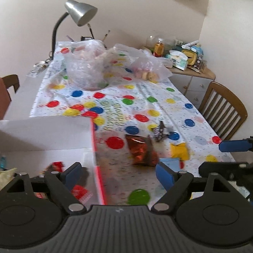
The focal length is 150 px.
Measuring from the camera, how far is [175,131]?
1.580ft

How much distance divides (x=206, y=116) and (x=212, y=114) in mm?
63

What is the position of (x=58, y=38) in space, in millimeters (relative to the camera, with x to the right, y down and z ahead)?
(-453, -602, 779)

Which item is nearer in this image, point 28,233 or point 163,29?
point 28,233

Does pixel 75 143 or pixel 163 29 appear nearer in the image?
pixel 75 143

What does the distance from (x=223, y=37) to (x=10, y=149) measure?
1.509 meters

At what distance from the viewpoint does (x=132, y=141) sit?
0.369 metres

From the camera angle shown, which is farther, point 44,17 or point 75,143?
point 44,17

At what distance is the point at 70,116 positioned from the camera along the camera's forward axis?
0.962 ft

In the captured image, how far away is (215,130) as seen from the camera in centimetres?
109.3

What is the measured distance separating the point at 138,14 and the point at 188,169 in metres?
1.046

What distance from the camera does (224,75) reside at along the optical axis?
96.3 cm

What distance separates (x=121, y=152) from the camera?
38.5 cm

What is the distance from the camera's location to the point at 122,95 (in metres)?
0.589

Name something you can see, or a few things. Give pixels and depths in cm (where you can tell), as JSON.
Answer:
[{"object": "white cardboard box", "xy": [42, 136], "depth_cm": 30.6}, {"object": "dark wrapped sweet", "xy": [160, 132], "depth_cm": 42.4}, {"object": "light blue packet", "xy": [169, 161], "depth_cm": 35.9}, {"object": "pale yellow packet", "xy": [4, 175], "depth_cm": 20.1}, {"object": "orange foil packet", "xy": [141, 153], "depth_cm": 34.1}, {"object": "cluttered cabinet", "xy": [188, 58]}]

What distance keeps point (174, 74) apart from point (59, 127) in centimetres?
85.6

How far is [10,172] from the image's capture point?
8.48 inches

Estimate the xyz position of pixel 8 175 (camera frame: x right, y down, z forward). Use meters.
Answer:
(-0.235, 0.097, 0.206)
